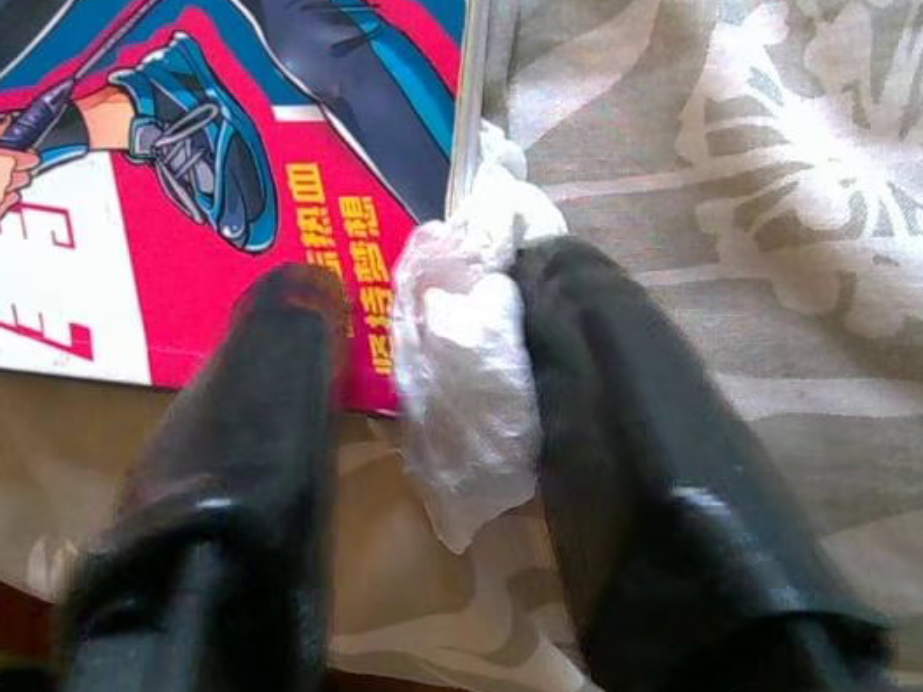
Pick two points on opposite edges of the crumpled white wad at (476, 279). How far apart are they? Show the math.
True size ≈ 6.7 cm
Edge pixels: (445, 544), (494, 126)
Apparent size = √((494 - 445)² + (544 - 126)²) = 421 px
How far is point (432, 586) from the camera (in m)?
0.126
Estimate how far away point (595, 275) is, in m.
0.098
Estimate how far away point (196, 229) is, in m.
0.115
